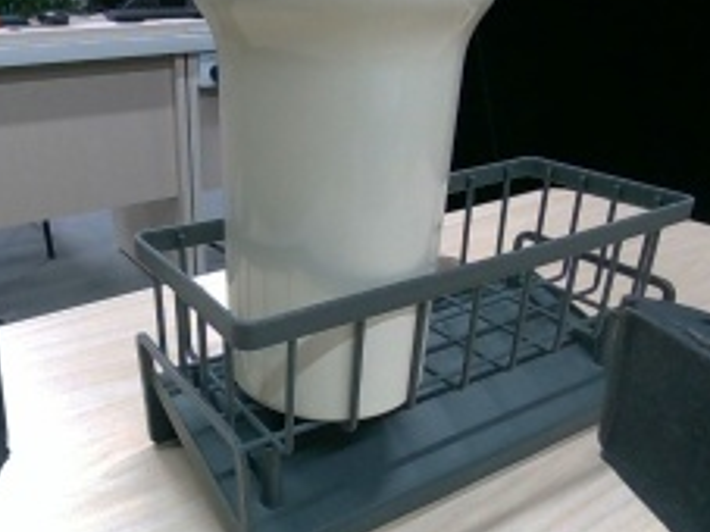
1. For the point at (505,264) and the point at (301,164), how much farther from the camera is the first (centimeters)? Tell me briefly.
Looks like 4.8cm.
2. The point at (386,183) — depth (centimeters)? Answer in a sentence.
The depth is 21.5cm.
3. camera to the point at (358,101) distance pls
(Unit: centimeters) Tell me briefly.
Around 20.1cm.
4. How far is the point at (561,486) from where the picture was taken (centimeters)? Answer in a sentence.
It's 29.6cm away.
